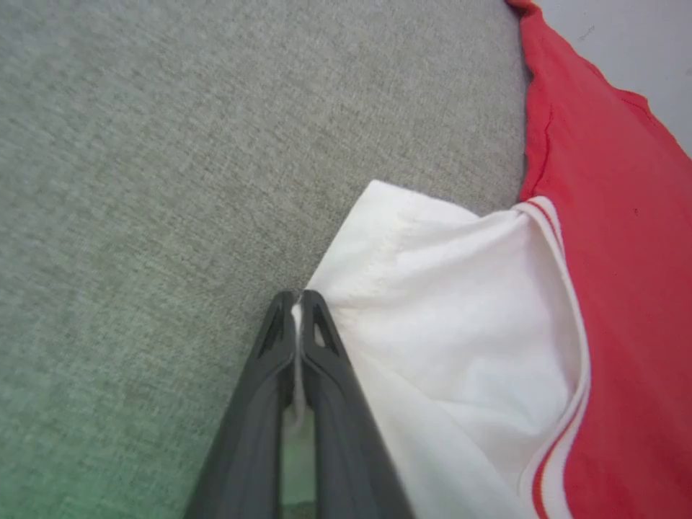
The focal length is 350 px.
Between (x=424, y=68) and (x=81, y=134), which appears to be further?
(x=424, y=68)

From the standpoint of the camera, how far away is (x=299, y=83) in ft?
0.377

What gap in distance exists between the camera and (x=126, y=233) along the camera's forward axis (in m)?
0.083

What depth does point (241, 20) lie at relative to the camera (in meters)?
0.111

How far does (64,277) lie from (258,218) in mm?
49

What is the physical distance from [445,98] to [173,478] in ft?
0.518

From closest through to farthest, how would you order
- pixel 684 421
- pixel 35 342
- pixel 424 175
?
1. pixel 35 342
2. pixel 424 175
3. pixel 684 421

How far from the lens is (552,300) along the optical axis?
14.1 cm

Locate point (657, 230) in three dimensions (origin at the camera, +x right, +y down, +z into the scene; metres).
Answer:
(0.171, -0.016, 0.206)

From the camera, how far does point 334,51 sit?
127mm

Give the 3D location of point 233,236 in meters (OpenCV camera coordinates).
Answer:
(-0.031, -0.006, 0.094)

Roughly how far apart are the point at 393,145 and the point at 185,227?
0.250 feet

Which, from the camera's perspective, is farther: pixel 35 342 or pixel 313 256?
pixel 313 256

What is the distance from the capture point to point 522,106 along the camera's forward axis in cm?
17.7

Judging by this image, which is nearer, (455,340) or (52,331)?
(52,331)

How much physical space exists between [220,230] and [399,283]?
0.055 meters

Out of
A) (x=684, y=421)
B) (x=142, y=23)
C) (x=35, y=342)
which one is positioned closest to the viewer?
(x=35, y=342)

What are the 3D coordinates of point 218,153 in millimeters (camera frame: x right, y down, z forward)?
(-36, -30, 97)

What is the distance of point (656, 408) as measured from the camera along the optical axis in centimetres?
15.6

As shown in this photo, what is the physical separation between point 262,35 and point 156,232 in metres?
0.076

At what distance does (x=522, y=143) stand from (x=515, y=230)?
2.16 inches

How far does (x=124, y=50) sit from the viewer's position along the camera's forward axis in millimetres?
92

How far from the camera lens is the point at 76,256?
77 millimetres
